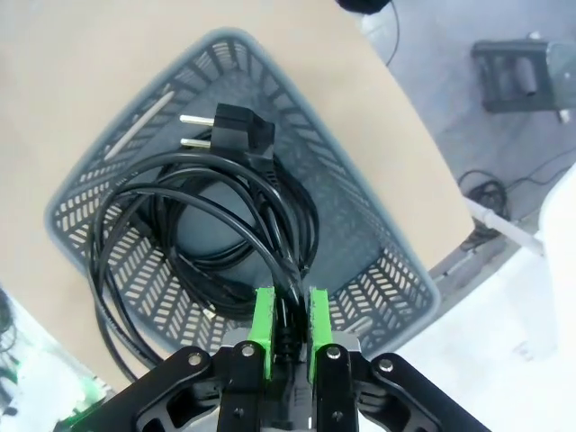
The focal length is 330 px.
- estimated depth of the surface at (x=429, y=244): 40 centimetres.
- dist the surface at (x=200, y=322) to the surface at (x=298, y=11): 35 centimetres.
- the surface at (x=49, y=381) camera range: 53 centimetres.
- viewer distance to the surface at (x=462, y=382): 108 centimetres.
- the surface at (x=298, y=11) depth value: 29 centimetres.
- the surface at (x=200, y=322) depth value: 34 centimetres.
- the surface at (x=459, y=326) distance to camera: 128 centimetres.
- the surface at (x=5, y=272) depth estimate: 36 centimetres.
